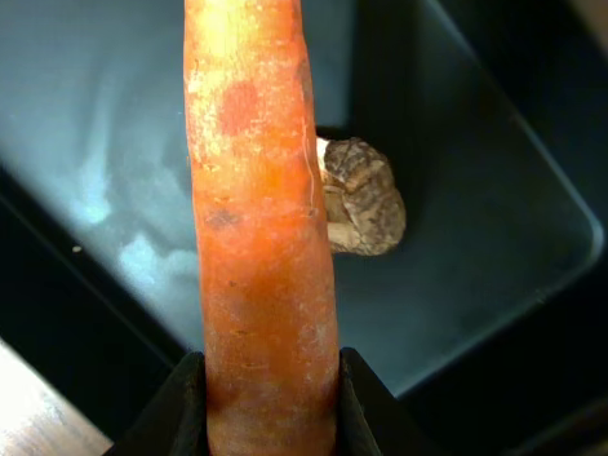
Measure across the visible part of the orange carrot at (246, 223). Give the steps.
Real span: about 2.5 cm
Opposite edges: (197, 227), (326, 218)
Span in the image = sqrt((326 - 197)^2 + (227 - 218)^2) = 129 px
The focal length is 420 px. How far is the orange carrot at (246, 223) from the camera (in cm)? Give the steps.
Distance from the camera = focal length * real span / span in the image = 420 * 2.5 / 129 = 8.1 cm
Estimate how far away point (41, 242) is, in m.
0.170
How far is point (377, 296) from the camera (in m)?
0.167
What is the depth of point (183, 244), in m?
0.167
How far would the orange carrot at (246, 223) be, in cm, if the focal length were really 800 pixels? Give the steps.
Distance from the camera = focal length * real span / span in the image = 800 * 2.5 / 129 = 15.5 cm
